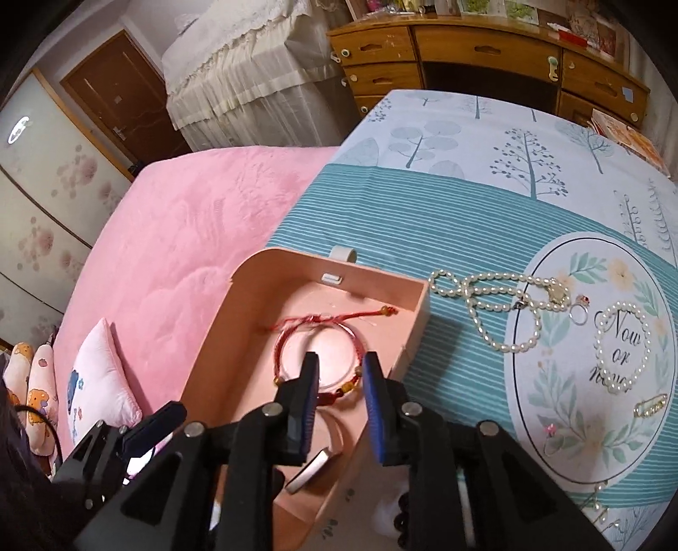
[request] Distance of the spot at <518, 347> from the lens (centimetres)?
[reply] Approximately 13.3 cm
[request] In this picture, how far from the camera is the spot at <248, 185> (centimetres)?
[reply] Approximately 54.1 cm
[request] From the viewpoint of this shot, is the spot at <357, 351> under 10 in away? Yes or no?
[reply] Yes
